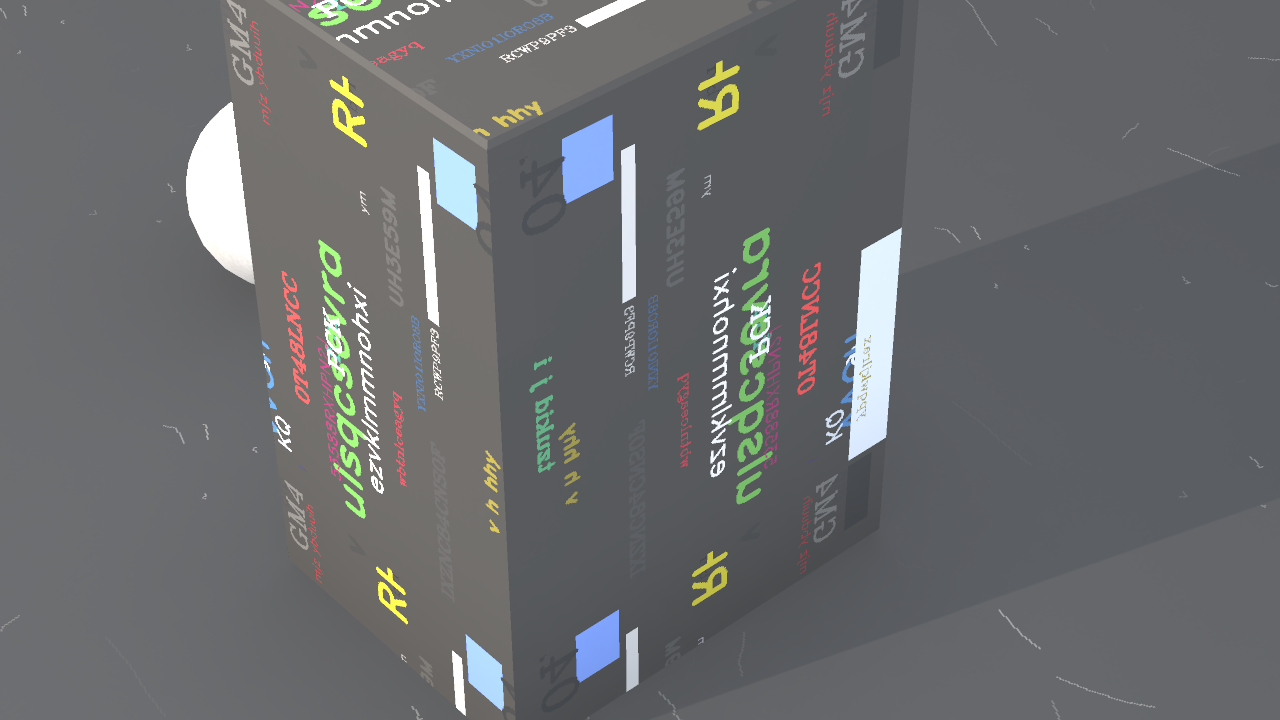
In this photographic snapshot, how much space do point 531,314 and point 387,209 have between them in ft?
0.085

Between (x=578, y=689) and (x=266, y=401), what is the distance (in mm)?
102

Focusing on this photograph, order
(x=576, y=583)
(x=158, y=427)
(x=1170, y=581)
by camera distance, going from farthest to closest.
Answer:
(x=158, y=427) > (x=1170, y=581) > (x=576, y=583)

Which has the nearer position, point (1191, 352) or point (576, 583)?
point (576, 583)

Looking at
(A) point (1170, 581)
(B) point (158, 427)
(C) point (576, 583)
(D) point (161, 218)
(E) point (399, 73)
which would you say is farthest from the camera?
(D) point (161, 218)

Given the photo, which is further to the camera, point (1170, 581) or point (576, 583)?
point (1170, 581)

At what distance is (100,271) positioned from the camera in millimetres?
510

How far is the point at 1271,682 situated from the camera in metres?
0.422

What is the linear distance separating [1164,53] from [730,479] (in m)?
0.210

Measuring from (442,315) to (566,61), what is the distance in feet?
0.135

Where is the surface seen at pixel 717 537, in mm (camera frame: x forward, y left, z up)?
(416, -13, -29)

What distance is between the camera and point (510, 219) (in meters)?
0.343

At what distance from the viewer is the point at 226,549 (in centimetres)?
44.8

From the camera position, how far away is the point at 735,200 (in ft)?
1.231

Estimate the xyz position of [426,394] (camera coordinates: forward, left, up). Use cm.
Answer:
(37.7, 3.1, -0.5)

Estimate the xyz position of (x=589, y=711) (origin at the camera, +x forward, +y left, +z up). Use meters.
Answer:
(0.415, 0.008, -0.057)

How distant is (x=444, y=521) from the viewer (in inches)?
15.38

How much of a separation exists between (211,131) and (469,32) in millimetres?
144

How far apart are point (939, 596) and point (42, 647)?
0.498 feet

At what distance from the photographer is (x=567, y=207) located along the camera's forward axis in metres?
0.350

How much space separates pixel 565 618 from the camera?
39.7cm

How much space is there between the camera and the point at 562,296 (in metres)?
0.359
